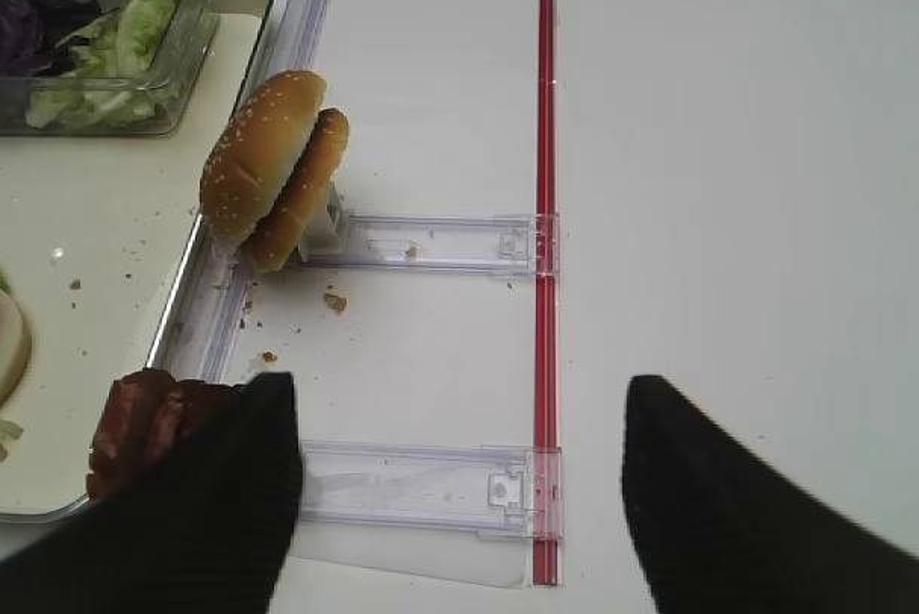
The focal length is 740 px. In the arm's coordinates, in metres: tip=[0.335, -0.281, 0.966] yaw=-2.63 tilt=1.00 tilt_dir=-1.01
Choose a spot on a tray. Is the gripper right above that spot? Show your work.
Tray: at (87, 220)
Spot straight below the gripper: below the picture
Error right in the picture ~ -0.221 m
Error up in the picture ~ 0.200 m
Picture right, in the arm's axes = (cos(yaw), sin(yaw)) = (cos(-2.63), sin(-2.63)) = (-0.872, -0.490)
Picture up, in the arm's axes = (-sin(yaw), cos(yaw)) = (0.490, -0.872)
Move = error right * picture right + error up * picture up = -0.221 * (-0.872, -0.490) + 0.200 * (0.490, -0.872) = (0.291, -0.066) m
Target = tip + move = (0.335, -0.281) + (0.291, -0.066) = (0.626, -0.347) m
Distance to move = sqrt(0.291**2 + (-0.066)**2) = 0.298 m
Lined up (within 0.02 m)? 0.298 >= 0.02, so no
